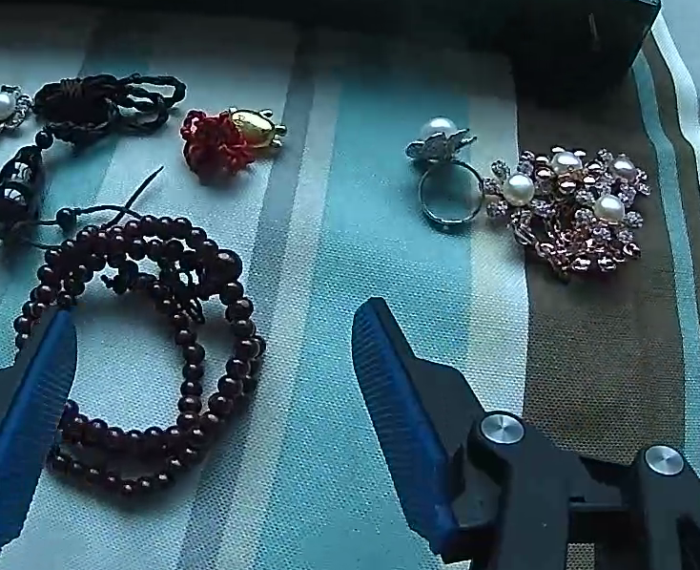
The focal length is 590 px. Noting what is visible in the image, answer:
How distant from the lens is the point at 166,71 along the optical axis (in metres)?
0.18

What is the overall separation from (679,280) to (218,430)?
0.14 metres

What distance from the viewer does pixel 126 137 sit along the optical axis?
0.548 ft

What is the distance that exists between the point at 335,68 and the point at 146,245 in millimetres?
89

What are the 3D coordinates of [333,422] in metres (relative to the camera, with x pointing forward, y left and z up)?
(0.139, 0.003, -0.033)

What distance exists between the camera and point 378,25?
18.6 cm

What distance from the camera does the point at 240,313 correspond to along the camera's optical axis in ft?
0.45

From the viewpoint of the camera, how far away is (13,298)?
0.470 ft

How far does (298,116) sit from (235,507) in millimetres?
114

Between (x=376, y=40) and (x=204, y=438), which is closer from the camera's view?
(x=204, y=438)

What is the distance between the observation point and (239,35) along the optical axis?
186 mm

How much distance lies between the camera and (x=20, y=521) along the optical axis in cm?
7.4

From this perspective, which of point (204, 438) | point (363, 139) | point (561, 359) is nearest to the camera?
point (204, 438)

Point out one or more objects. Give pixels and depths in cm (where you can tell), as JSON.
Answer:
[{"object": "pearl flower pin", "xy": [6, 110], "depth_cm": 16.1}, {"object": "pearl ring", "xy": [447, 181]}, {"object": "black cord pendant", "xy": [66, 124]}, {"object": "pink pearl brooch", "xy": [576, 215], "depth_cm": 15.5}, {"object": "dark red bead bracelet", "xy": [199, 296]}]

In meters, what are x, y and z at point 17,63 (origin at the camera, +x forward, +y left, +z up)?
(0.177, 0.120, 0.079)

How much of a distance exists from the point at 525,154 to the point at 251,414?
11.0 centimetres

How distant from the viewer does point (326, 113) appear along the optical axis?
0.17 m

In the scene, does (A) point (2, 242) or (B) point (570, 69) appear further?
(B) point (570, 69)
